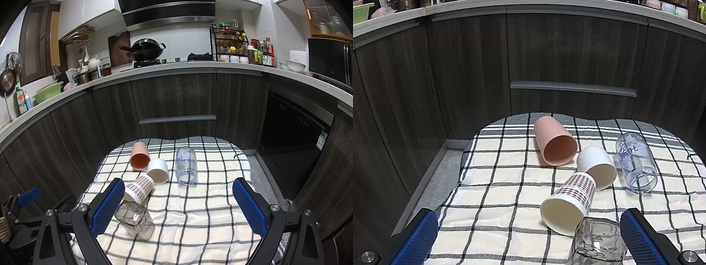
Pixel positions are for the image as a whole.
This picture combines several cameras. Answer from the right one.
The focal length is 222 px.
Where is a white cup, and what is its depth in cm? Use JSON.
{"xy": [596, 166], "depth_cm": 36.2}
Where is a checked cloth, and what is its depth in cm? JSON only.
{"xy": [495, 263], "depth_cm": 28.4}
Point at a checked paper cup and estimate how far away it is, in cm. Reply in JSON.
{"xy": [569, 204], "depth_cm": 29.1}
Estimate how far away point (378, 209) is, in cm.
63.3
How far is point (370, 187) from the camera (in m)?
0.60
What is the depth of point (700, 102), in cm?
86.0
